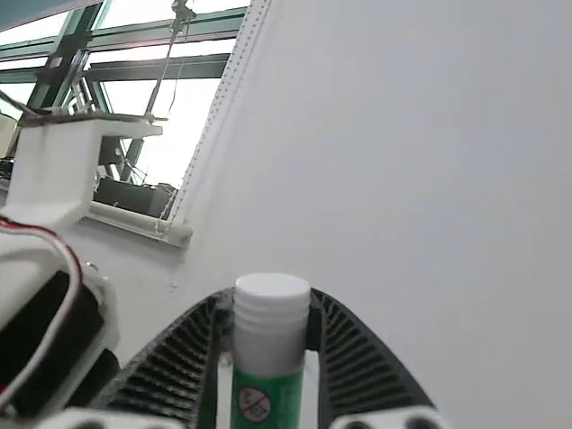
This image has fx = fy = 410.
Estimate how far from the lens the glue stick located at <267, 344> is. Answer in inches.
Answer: 4.3 in
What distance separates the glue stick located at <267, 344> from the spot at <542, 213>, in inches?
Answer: 13.6 in
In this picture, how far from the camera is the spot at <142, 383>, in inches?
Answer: 3.3 in
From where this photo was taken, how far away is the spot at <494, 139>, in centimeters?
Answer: 39.8 cm
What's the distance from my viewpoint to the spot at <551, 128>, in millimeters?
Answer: 368 mm
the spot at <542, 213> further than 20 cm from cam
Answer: yes
